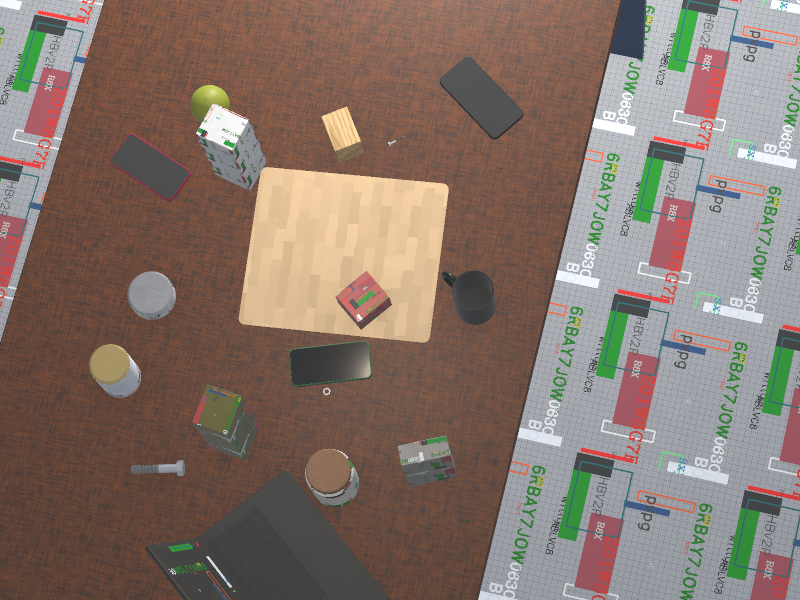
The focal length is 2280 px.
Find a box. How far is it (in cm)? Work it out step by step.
Position in the image: (427, 461)
Endpoints: (402, 466), (451, 455)
Size in pixels = sqrt((451 - 402)^2 + (466 - 455)^2) = 50 px
True size ≈ 8.5 cm
Depth = focal length * true size / size in pixels = 2280 * 8.5 / 50 = 387.6 cm
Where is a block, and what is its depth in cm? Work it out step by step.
Position in the image: (342, 134)
Endpoints: (334, 112), (351, 157)
Size in pixels = sqrt((351 - 334)^2 + (157 - 112)^2) = 48 px
True size ≈ 8.9 cm
Depth = focal length * true size / size in pixels = 2280 * 8.9 / 48 = 422.8 cm
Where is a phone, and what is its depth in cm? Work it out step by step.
Position in the image: (481, 98)
Endpoints: (453, 67), (509, 127)
Size in pixels = sqrt((509 - 453)^2 + (127 - 67)^2) = 82 px
True size ≈ 15.9 cm
Depth = focal length * true size / size in pixels = 2280 * 15.9 / 82 = 442.1 cm
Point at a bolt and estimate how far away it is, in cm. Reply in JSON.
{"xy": [161, 468], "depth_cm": 408.4}
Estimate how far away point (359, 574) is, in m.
4.009
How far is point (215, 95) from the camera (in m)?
4.221
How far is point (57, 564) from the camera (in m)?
4.073
